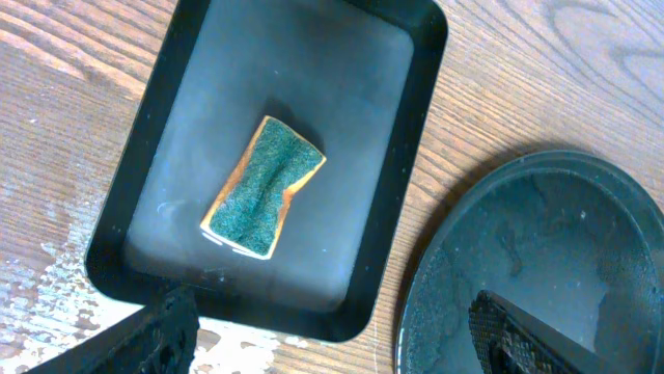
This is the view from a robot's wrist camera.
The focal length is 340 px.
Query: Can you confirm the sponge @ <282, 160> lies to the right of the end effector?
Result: no
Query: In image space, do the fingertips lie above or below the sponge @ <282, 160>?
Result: In the photo, the fingertips are below the sponge @ <282, 160>.
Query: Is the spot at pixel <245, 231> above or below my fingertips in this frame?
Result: The spot at pixel <245, 231> appears above the fingertips in the frame.
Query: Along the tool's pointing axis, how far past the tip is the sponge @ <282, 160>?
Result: The sponge @ <282, 160> lies ahead of the gripper tips, along the gripper axis, by 15.1 cm.
